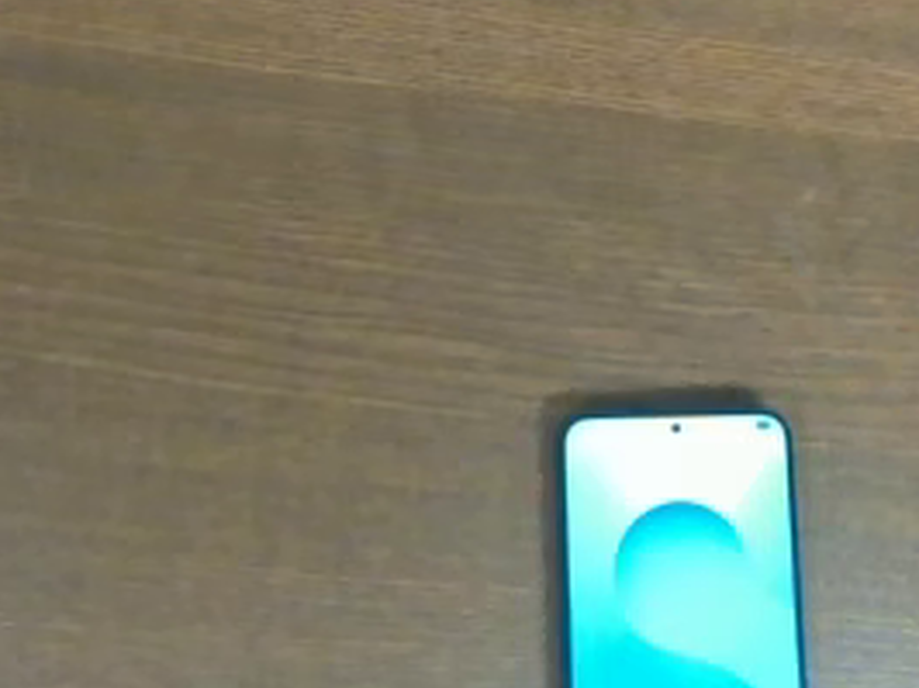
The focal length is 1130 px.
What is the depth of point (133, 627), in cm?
34.2
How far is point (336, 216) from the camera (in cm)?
37.2
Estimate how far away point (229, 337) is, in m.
0.361
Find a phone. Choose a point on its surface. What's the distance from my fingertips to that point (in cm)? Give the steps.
Where the fingertips would meet: pixel (450, 579), depth: about 9.5 cm
Phone: pixel (678, 489), depth: about 35.7 cm
Forward = object depth - fingertip depth = 35.7 - 9.5 = 26.2 cm
Right of the fingertips: about 7.0 cm
Down from the fingertips: about 6.4 cm
Distance = sqrt(forward^2 + right^2 + down^2) = sqrt(26.2^2 + 7.0^2 + 6.4^2) = 27.9 cm
